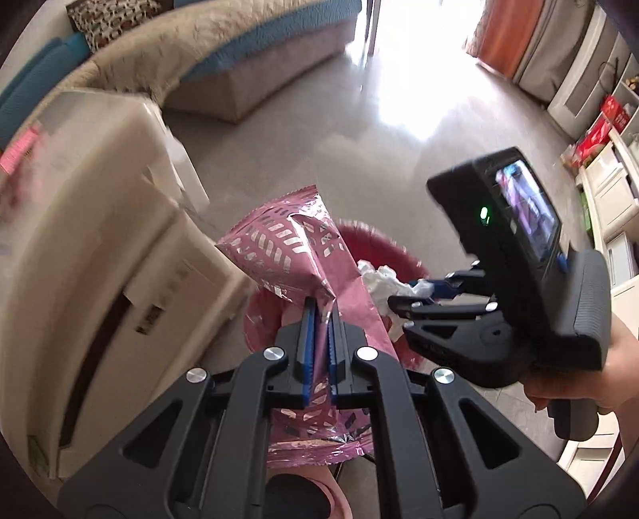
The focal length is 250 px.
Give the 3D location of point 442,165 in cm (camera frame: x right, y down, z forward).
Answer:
(39.0, -26.7, 69.4)

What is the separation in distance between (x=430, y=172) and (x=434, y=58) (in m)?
1.290

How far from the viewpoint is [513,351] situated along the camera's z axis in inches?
2.87

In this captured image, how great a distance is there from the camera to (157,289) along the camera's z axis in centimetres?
24.0

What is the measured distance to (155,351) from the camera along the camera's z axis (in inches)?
10.85

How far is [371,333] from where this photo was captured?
117 millimetres

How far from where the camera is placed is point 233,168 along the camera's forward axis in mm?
657

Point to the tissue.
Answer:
(380, 280)

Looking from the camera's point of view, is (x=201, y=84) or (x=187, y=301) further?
(x=201, y=84)

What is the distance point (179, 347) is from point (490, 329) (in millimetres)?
421

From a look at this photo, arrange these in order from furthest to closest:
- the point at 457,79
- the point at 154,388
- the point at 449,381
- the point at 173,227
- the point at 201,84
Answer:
the point at 457,79, the point at 201,84, the point at 154,388, the point at 173,227, the point at 449,381

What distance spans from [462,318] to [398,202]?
536 mm

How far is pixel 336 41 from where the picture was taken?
0.879m

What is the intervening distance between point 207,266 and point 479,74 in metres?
2.071

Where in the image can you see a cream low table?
(80, 240)

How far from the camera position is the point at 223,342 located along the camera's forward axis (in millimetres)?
460

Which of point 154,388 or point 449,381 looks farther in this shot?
point 154,388

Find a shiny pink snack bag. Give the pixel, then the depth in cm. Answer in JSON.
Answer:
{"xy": [288, 244], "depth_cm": 11.9}

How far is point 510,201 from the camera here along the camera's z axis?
0.072 metres

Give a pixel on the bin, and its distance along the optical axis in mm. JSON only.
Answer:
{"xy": [376, 240], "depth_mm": 312}

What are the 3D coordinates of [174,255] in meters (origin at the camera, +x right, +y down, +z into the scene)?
(-0.168, 0.007, 0.247)
